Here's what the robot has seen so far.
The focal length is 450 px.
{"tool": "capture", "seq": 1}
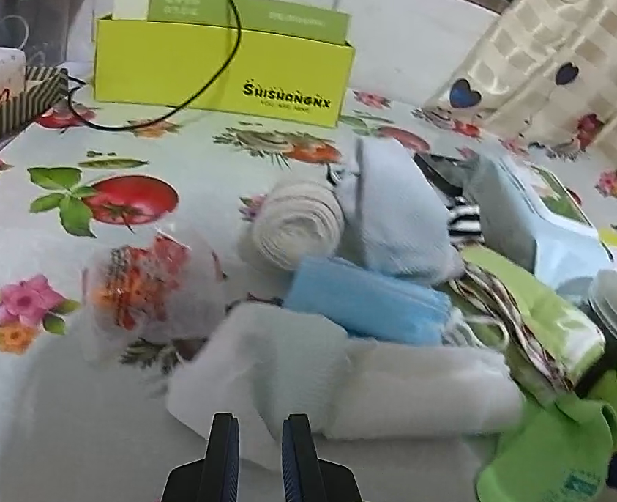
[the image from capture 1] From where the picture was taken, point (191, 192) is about 31.3cm away.
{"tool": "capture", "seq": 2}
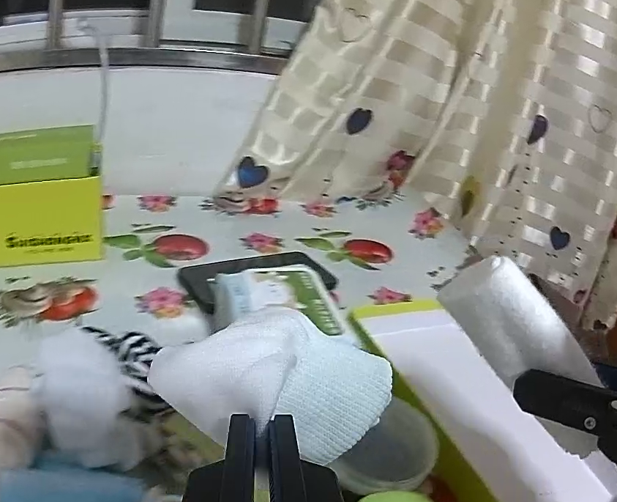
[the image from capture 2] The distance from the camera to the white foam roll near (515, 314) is 16.4cm.
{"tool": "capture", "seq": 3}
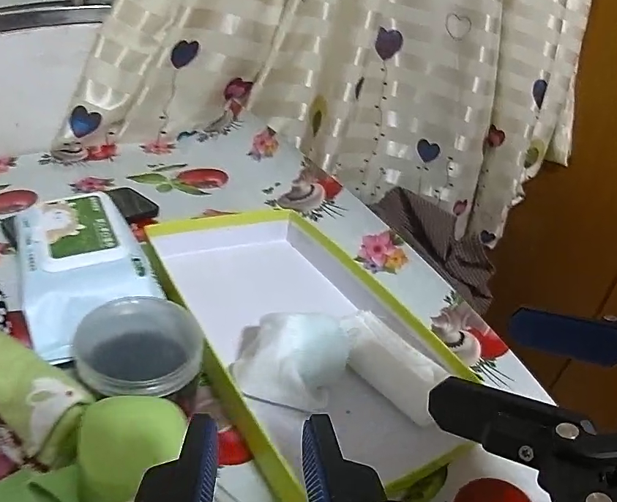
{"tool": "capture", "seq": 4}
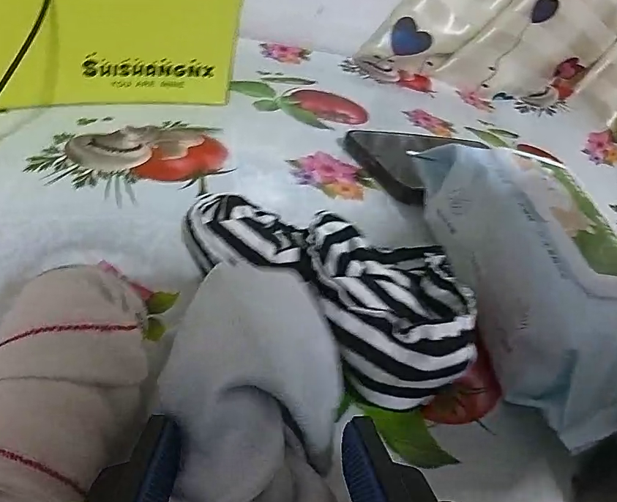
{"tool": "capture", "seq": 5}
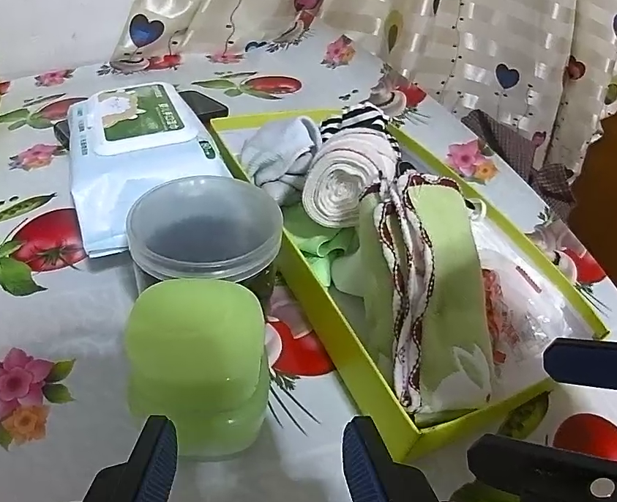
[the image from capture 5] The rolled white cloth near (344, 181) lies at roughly 23.5cm from the camera.
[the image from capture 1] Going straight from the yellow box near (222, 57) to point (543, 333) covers 38.6cm.
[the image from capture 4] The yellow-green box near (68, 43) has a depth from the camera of 25.5cm.
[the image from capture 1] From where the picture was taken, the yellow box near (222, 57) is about 43.2cm away.
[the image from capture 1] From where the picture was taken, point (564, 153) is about 65.6cm away.
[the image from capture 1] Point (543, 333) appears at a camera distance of 22.3cm.
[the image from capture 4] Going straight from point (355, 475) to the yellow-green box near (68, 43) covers 30.7cm.
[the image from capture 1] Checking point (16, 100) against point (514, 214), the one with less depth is point (514, 214).
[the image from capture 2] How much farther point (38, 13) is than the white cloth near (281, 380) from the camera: 37.5cm.
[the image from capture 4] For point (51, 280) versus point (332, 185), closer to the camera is point (51, 280).
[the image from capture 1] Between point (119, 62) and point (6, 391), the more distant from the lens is point (119, 62).
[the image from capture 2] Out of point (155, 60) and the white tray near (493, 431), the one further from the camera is point (155, 60).
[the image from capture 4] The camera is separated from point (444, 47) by 46.8cm.
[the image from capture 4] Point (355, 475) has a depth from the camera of 9.9cm.
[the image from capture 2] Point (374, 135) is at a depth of 64.2cm.
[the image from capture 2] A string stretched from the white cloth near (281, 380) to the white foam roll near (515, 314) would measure 10.0cm.
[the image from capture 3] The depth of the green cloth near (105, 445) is 15.9cm.
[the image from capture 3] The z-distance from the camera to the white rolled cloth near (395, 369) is 28.4cm.
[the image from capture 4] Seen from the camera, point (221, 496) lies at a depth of 9.2cm.
